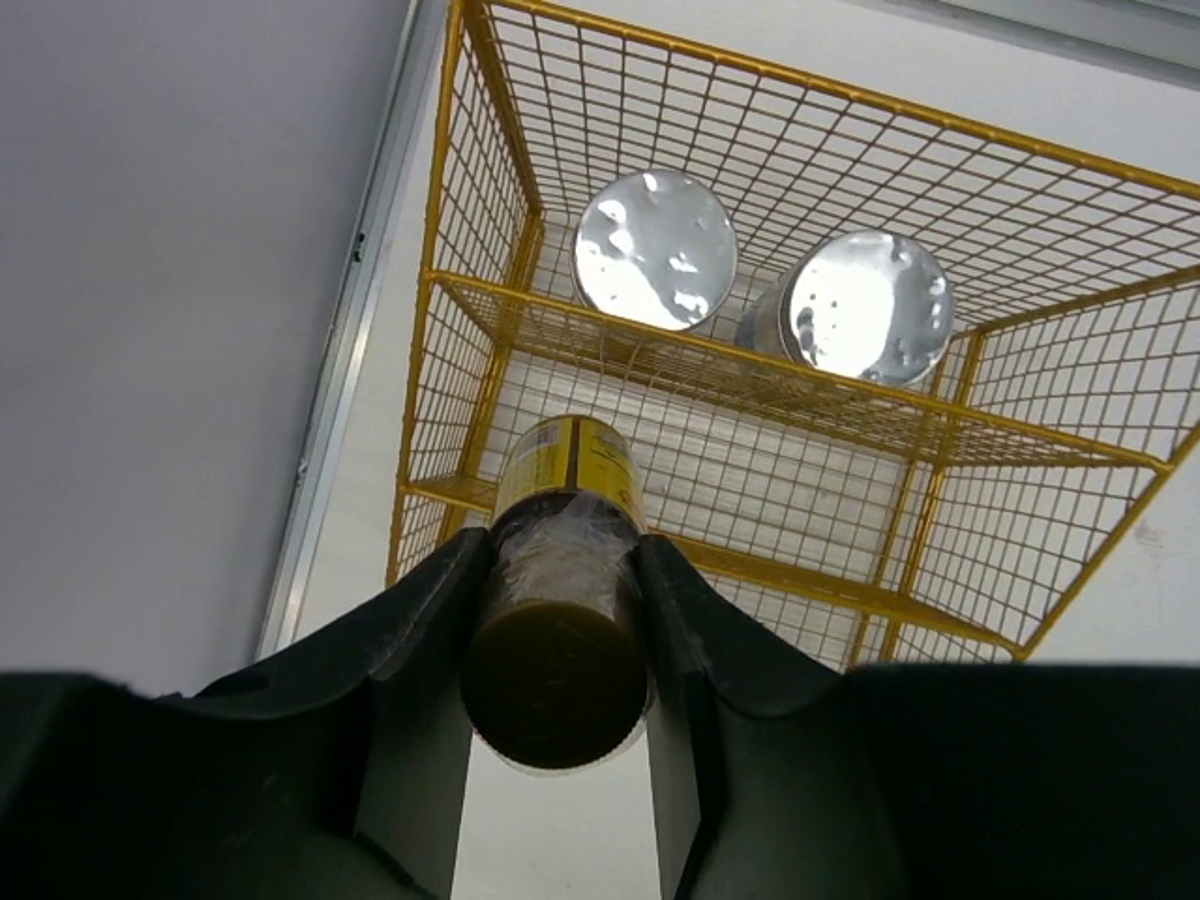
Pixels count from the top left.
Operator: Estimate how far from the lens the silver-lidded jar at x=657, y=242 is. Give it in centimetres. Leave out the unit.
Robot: 25.1
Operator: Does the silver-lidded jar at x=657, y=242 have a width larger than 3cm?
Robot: yes
